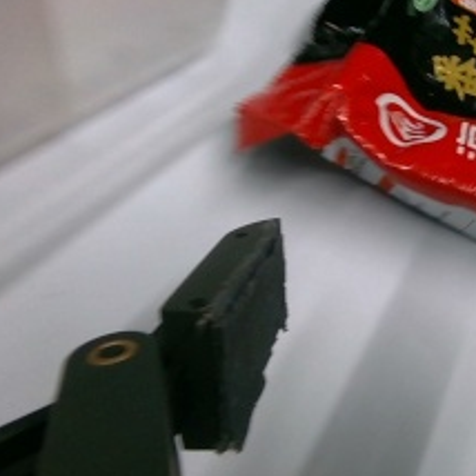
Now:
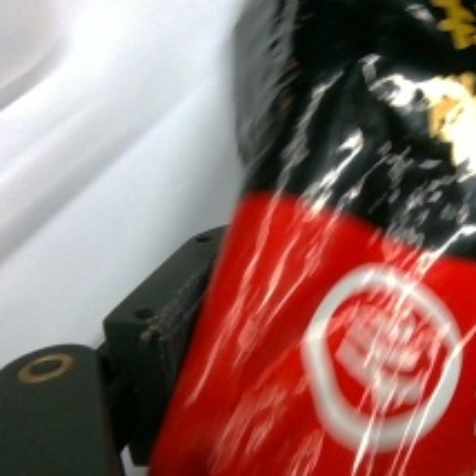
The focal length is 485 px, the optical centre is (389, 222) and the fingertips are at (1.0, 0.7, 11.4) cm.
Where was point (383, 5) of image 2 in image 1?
[429, 18]
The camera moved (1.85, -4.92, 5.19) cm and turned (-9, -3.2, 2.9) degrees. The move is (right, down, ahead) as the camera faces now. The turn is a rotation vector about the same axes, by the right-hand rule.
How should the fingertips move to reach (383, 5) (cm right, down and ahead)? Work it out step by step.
Match in image 1: (429, 18)
Lens distortion: small
Without the rotation = (429, 18) rotated by (9, 3.2, -2.9) degrees = (448, -83)
Parallax in y = -83 − 5 = -88 px
Pixels from centre = -83 − 222 = -305 px
Depth = (focal length × move down − pixels from centre × move ahead) ÷ parallax = (485 × (-4.92) − (-305) × 5.19) ÷ (-88) = (-2386.2 − (-1582.95)) ÷ (-88) = -803.25 ÷ (-88) = 9.1 cm
Right of the camera = (x − centre x) × depth ÷ focal length = (383 − 389) × 9.1 ÷ 485 = -0.1 cm
Down from the camera = (y − centre y) × depth ÷ focal length = (5 − 222) × 9.1 ÷ 485 = -4.1 cm
From the fingertips = (right, down, depth) − fingertips = (-0.1, -4.1, 9.1) − (1.0, 0.7, 11.4) = (-1.1, -4.8, -2.3) cm
Between the fingers? no
